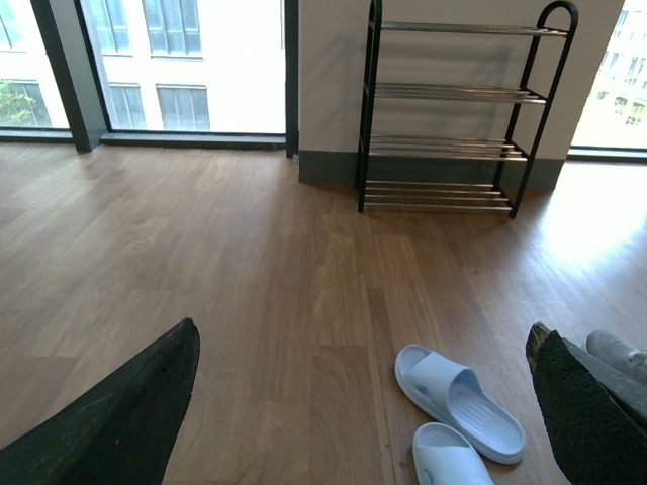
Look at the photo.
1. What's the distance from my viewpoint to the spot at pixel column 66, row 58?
Approximately 1.54 metres
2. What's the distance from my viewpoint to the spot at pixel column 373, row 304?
Approximately 0.88 metres
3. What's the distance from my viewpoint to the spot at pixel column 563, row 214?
Approximately 1.27 metres
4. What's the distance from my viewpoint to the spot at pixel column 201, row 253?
Approximately 1.04 metres
